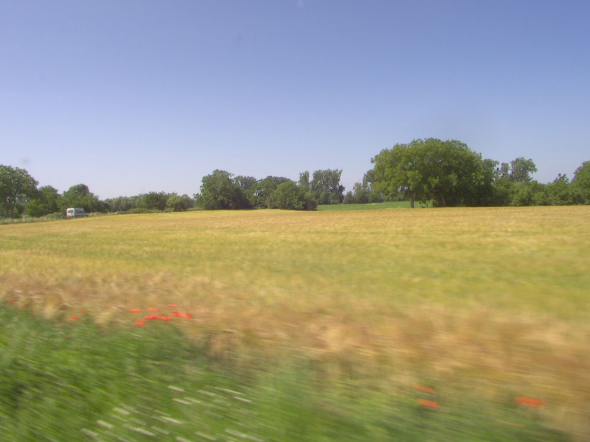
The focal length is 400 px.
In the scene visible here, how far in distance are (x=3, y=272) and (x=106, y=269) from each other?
2.13m

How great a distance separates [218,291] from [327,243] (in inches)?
346

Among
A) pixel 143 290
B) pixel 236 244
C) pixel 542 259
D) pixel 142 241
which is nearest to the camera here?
pixel 143 290

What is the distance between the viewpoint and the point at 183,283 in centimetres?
767

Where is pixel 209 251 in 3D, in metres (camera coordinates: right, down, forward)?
(-3.01, 1.03, 14.08)

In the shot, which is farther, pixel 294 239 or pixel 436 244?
pixel 294 239

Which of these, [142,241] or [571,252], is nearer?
[571,252]

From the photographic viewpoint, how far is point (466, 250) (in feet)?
41.6

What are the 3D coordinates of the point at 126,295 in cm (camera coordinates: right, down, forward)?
(-272, 115, 638)

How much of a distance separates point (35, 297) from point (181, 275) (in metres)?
3.25

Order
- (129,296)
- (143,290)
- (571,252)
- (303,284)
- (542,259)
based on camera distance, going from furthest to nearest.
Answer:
(571,252)
(542,259)
(303,284)
(143,290)
(129,296)

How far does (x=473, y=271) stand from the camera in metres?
8.79

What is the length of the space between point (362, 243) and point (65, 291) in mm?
10531

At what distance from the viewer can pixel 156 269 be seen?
9.58 metres

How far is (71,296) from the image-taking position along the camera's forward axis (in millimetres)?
5882

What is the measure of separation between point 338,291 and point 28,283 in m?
5.59

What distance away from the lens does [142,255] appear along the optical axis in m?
14.1

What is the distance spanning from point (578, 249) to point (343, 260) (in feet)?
21.1

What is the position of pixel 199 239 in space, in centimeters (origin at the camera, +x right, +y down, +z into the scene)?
(-462, 87, 1918)

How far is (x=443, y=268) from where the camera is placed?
370 inches

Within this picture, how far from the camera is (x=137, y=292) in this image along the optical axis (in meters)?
7.00

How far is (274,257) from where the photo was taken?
40.6 ft

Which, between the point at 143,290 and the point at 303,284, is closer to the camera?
the point at 143,290
